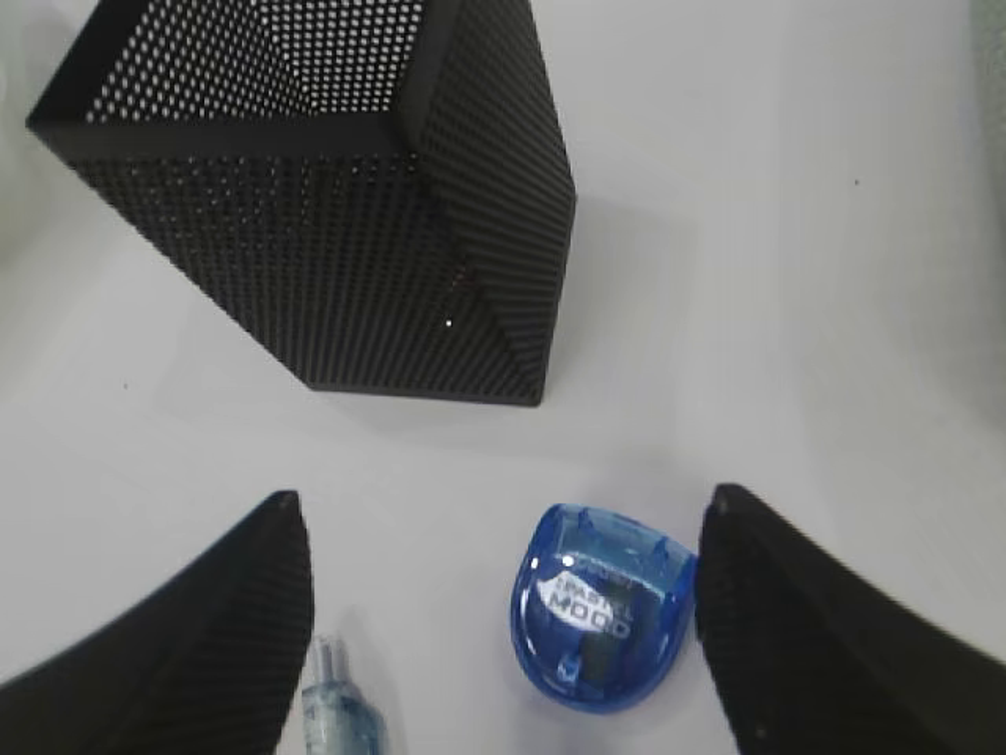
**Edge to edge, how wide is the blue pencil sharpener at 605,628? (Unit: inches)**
Approx. 1.5 in.

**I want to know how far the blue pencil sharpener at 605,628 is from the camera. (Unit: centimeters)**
Approx. 16.3 cm.

